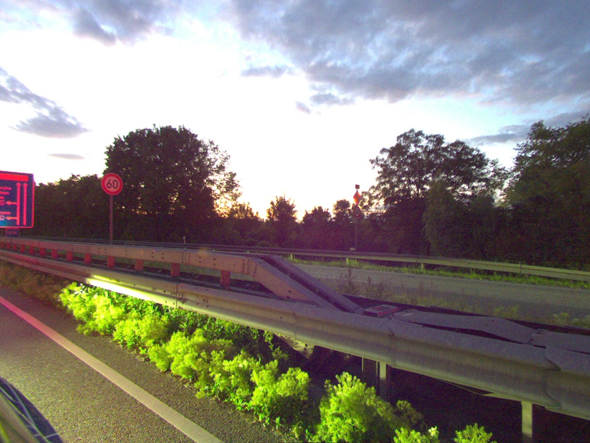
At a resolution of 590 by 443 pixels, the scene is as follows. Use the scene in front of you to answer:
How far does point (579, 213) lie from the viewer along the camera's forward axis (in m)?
15.0

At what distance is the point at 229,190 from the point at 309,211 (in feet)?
142

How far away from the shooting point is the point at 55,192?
62.6 m

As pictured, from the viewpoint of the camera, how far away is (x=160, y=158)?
114 feet

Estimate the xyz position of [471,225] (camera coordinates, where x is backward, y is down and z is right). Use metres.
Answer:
(-17.96, 0.16, 8.80)

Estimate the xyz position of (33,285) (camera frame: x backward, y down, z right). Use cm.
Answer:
(-833, 135, -569)

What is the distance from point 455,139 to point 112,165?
3420 cm

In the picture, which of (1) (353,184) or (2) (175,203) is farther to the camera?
(2) (175,203)

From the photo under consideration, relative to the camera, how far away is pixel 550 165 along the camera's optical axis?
14928 millimetres

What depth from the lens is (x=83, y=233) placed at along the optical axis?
2111 inches

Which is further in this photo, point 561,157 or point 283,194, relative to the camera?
point 283,194

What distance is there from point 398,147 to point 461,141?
220 inches

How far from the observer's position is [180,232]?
3531cm

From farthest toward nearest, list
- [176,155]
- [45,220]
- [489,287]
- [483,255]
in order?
[45,220]
[176,155]
[483,255]
[489,287]

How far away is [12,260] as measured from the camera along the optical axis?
1183 cm

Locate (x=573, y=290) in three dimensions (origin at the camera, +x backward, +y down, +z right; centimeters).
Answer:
(-1065, 202, 838)

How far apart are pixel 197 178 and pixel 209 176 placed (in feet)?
3.37

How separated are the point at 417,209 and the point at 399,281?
20397mm

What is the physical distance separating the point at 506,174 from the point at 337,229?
19784 mm

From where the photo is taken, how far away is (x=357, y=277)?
13.6 m

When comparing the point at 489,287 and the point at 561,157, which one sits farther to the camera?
the point at 561,157

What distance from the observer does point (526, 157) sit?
1598 centimetres

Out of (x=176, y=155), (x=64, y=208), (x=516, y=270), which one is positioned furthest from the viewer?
(x=64, y=208)
